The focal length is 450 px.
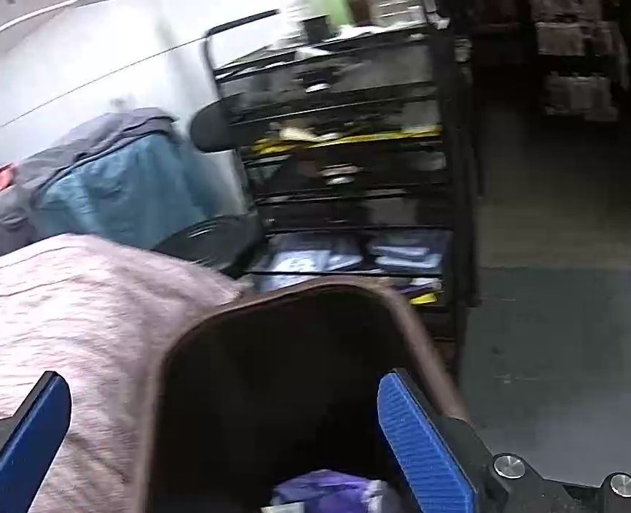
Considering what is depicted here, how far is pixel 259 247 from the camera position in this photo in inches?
37.30

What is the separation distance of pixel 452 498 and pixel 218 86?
68.5cm

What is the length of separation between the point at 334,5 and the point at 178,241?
65.4 centimetres

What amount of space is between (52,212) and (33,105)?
1.038 metres

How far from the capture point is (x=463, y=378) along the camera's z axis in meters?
1.066

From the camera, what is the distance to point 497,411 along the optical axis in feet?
3.138

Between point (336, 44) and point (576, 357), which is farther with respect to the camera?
point (576, 357)

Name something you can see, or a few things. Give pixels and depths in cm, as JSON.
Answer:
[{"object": "purple wrapper", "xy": [333, 505], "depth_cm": 42.7}, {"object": "bin", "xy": [224, 407], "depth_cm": 40.0}]

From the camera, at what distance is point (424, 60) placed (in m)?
0.542

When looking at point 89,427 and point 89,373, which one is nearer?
point 89,427

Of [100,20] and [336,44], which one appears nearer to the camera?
[336,44]

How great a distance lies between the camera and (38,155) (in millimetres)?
910

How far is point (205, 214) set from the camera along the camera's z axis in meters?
1.308

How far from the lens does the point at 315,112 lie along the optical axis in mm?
631

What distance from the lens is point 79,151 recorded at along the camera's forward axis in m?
0.963

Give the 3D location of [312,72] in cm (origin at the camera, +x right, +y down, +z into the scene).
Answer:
(0.4, -25.6, 59.4)

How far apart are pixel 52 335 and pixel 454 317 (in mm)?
606

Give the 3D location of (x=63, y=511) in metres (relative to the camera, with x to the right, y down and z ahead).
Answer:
(-0.134, 0.146, 0.193)
